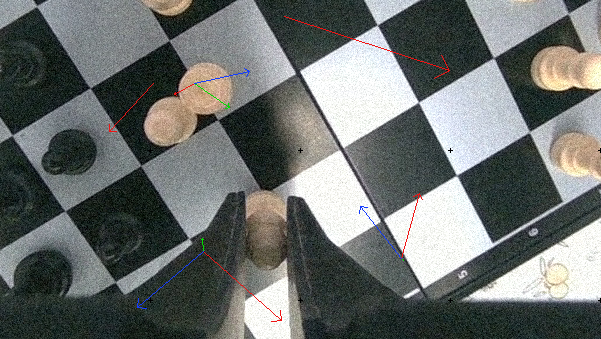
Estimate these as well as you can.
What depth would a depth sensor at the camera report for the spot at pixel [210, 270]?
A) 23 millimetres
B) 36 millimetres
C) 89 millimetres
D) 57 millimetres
C)
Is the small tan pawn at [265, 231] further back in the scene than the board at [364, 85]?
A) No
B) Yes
A)
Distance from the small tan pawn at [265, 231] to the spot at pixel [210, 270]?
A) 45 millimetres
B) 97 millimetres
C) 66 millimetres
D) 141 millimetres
A)
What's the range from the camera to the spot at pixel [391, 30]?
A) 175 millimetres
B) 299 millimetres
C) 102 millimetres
A)
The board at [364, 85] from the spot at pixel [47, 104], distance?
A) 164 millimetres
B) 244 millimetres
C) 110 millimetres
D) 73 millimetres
C)
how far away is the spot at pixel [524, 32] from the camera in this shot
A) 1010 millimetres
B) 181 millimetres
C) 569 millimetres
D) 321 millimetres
B)
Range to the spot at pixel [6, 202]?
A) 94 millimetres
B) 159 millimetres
B)
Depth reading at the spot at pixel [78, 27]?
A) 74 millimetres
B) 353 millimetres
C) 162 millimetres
C)
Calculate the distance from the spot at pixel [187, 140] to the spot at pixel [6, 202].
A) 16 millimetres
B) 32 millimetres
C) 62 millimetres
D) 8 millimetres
C)
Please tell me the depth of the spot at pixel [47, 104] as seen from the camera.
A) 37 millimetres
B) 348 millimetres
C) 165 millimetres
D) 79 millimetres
C)
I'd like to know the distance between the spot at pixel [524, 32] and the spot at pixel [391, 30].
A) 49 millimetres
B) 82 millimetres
A)
